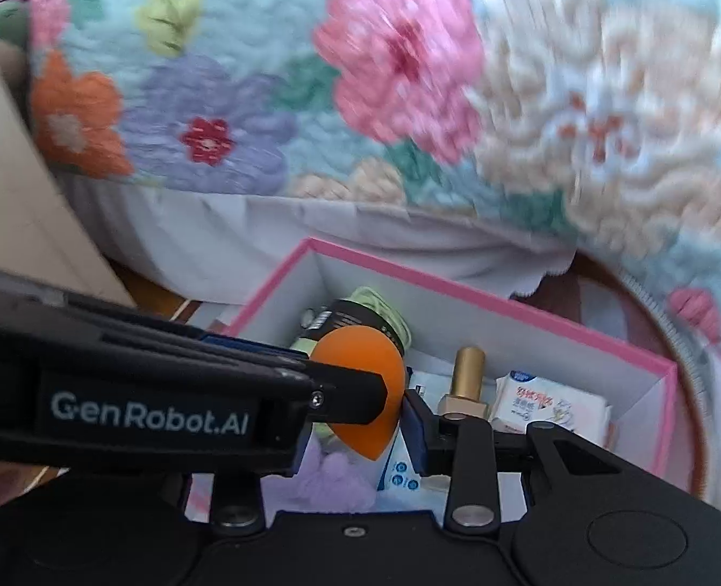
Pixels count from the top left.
Q: How long would a straight line from point [518, 10] to the box at [467, 298] be? No need to be exact.
A: roughly 17 centimetres
Q: How long would a straight line from point [256, 505] to point [671, 501] be? No need to be exact.
A: roughly 7 centimetres
Q: How long would a straight line from point [474, 11] to point [512, 9] be? No need to be exact.
A: roughly 2 centimetres
Q: How long would a straight line from point [532, 565] to point [104, 118] be? No need to be exact.
A: roughly 37 centimetres
Q: Determine whether the box at [467, 298] or point [518, 10] is closer to the camera.
A: point [518, 10]
Q: How much farther than point [532, 565] is point [474, 11] from the camera? No need to be exact.
A: roughly 9 centimetres
